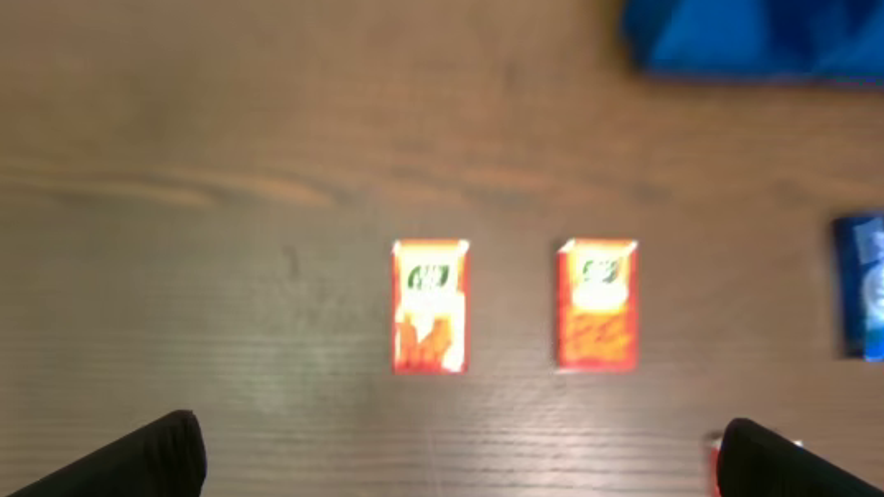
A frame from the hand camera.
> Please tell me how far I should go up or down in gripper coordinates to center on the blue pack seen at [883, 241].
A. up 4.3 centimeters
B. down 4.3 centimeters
B
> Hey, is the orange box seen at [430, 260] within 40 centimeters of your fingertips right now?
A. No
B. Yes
B
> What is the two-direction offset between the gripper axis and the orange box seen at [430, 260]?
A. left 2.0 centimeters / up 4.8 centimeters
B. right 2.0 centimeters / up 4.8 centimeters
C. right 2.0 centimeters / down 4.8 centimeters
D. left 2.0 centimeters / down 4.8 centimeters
D
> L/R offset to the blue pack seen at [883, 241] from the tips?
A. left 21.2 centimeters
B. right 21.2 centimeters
B
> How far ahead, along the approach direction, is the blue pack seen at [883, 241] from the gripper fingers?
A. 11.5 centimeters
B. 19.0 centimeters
B
